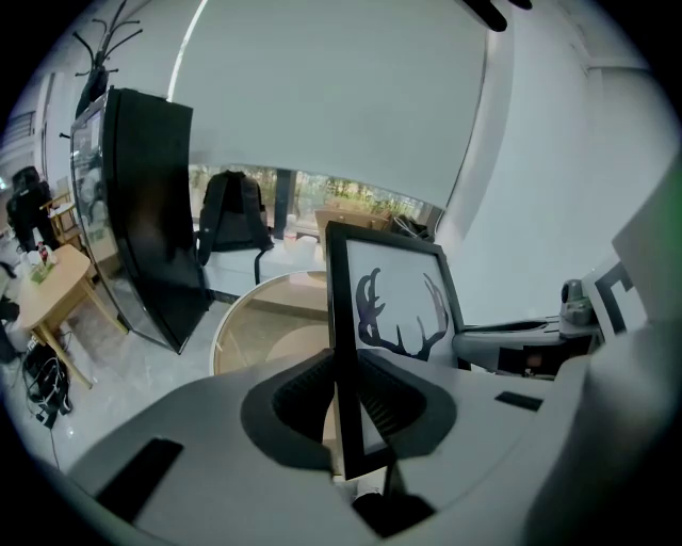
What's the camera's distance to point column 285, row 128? 0.563 m.
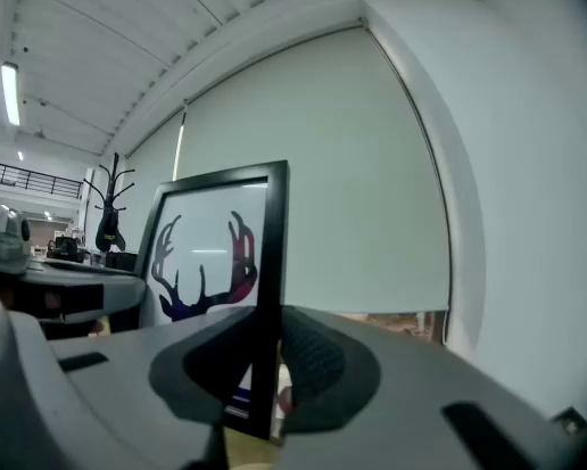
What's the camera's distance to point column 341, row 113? 0.784 m.
